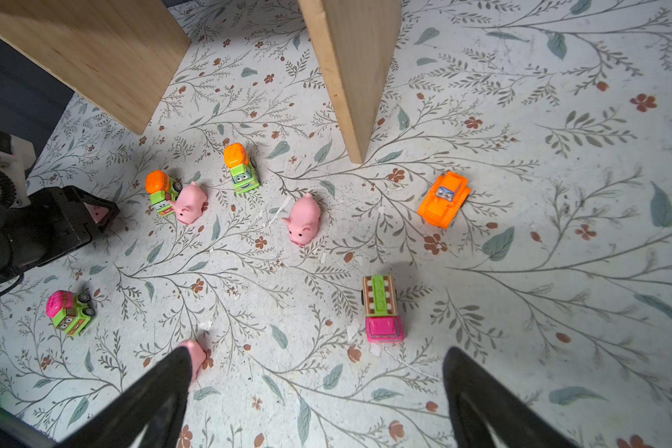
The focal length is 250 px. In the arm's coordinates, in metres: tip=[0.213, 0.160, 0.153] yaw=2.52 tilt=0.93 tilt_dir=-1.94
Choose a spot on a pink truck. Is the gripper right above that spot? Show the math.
Pink truck: pixel (382, 313)
Spot straight below the gripper: (367, 346)
Gap right in the picture ≈ 0.017 m
Gap up in the picture ≈ 0.022 m
Picture right, in the arm's axes = (cos(yaw), sin(yaw)) = (cos(2.52), sin(2.52)) = (-0.813, 0.582)
Picture up, in the arm's axes = (-sin(yaw), cos(yaw)) = (-0.582, -0.813)
Move = gap right * picture right + gap up * picture up = 0.017 * (-0.813, 0.582) + 0.022 * (-0.582, -0.813) = (-0.027, -0.008) m
Target = tip + move = (0.213, 0.160) + (-0.027, -0.008) = (0.186, 0.152) m
Length of the move = sqrt((-0.027)^2 + (-0.008)^2) = 0.028 m
Lined up (within 0.02 m)? 0.028 >= 0.02, so no
